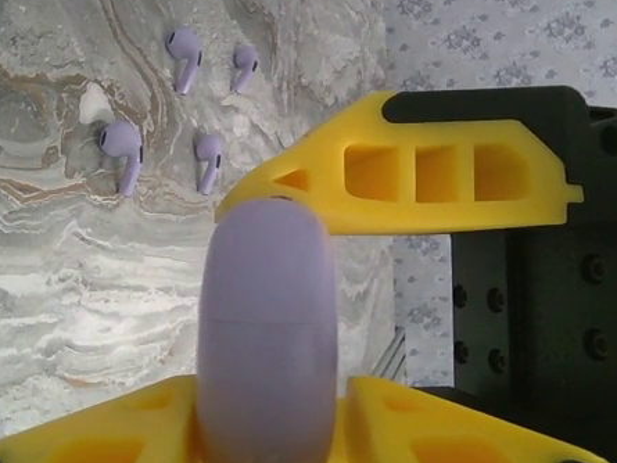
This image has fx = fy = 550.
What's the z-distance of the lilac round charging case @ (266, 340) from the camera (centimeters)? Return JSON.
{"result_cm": 7}
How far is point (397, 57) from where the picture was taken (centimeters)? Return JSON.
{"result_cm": 81}
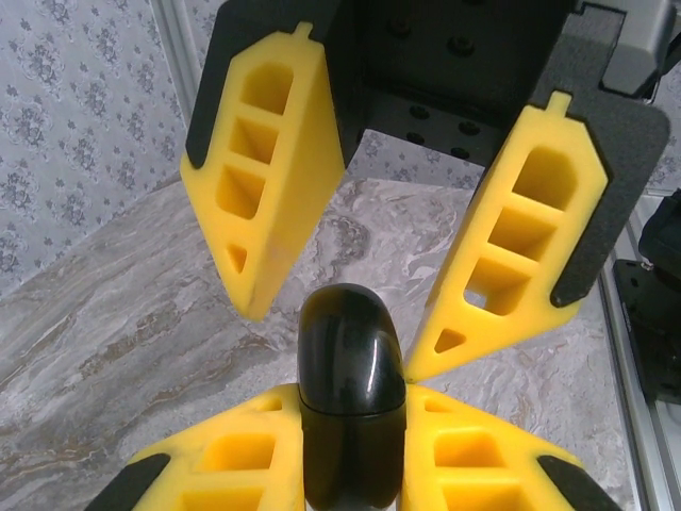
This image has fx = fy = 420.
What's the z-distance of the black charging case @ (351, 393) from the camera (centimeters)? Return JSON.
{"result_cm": 7}
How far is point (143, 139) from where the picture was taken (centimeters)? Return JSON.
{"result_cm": 74}
